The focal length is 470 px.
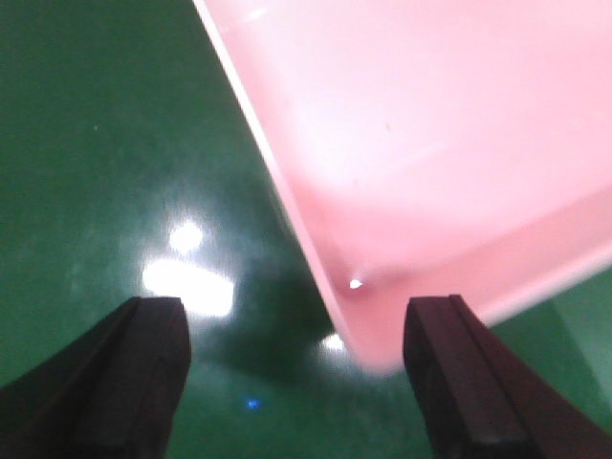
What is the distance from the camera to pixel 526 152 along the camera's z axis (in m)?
0.278

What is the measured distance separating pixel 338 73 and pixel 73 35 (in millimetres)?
162

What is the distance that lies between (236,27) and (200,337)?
18.5 cm

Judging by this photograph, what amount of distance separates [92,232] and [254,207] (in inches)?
3.71

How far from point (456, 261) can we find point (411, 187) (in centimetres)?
4.9

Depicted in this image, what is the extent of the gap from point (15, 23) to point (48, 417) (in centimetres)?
29.5

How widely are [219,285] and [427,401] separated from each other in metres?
0.189

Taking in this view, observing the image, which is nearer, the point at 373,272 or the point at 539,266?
the point at 539,266

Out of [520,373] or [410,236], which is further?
[410,236]

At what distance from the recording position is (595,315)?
10.70 inches

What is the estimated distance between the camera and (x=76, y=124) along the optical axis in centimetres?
28.1

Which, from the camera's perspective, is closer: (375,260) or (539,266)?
(539,266)

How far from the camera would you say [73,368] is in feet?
0.264

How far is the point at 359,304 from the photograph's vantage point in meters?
0.262

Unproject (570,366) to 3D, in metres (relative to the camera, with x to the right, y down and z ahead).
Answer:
(0.155, 0.089, 0.268)

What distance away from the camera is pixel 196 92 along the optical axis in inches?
11.18

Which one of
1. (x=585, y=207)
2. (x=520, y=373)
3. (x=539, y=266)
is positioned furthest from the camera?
(x=585, y=207)

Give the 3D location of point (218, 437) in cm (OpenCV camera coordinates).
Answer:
(-4.1, 12.4, 25.9)

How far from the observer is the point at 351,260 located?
27.1cm

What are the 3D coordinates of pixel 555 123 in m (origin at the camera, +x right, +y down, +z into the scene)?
(0.153, -0.050, 0.280)

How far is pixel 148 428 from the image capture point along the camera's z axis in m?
0.082

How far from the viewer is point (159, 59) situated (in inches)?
11.27

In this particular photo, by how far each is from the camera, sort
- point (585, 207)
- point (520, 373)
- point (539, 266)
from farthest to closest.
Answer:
point (585, 207) → point (539, 266) → point (520, 373)
